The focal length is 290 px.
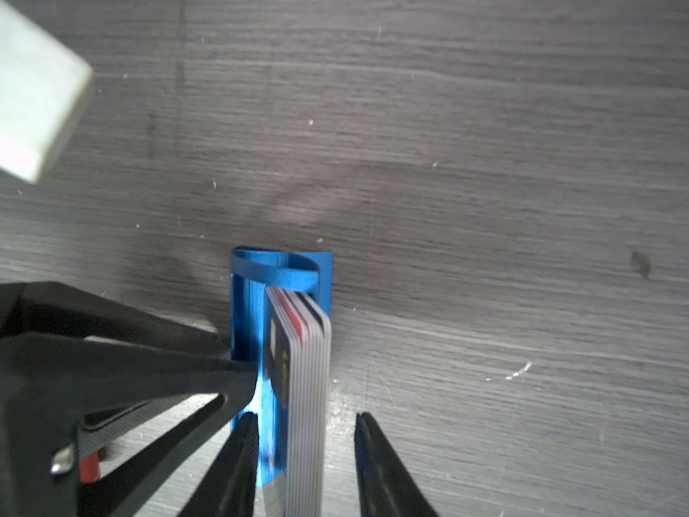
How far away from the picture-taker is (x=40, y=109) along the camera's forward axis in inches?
2.14

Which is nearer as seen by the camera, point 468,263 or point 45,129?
point 45,129

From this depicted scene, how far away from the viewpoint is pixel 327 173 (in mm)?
126

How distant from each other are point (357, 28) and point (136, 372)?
0.14 meters

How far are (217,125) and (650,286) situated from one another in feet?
0.62

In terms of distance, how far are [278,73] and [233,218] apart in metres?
0.06

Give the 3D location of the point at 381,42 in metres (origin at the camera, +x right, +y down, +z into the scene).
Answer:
(0.014, -0.081, 0.118)

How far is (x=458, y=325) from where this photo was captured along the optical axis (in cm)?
13.2

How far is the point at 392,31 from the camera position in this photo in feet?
0.39

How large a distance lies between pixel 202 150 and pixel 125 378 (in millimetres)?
94

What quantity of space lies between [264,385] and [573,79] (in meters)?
0.16

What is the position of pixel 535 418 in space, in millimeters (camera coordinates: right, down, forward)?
(83, 66, 136)

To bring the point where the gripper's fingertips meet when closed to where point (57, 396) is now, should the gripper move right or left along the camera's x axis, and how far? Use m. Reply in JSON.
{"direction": "left", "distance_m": 0.060}

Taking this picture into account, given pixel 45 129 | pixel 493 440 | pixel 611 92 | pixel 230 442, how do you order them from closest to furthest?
pixel 45 129 < pixel 230 442 < pixel 611 92 < pixel 493 440

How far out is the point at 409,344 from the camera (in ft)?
0.44

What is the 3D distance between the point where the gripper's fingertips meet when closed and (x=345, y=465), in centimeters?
6.8

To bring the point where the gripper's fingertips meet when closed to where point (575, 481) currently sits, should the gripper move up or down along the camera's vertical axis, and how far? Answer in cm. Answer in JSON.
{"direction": "down", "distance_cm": 4.1}

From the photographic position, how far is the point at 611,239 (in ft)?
0.41

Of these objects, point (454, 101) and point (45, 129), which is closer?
point (45, 129)

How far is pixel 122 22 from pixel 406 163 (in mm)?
140

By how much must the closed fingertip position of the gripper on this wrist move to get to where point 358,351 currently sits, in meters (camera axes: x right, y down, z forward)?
(0.015, -0.011, 0.042)

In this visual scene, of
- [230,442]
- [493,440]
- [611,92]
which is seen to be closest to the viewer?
[230,442]

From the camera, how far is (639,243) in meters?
0.12

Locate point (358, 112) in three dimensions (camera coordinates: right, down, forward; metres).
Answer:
(0.005, -0.057, 0.122)

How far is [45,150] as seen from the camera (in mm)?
56

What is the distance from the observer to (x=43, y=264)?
139 millimetres
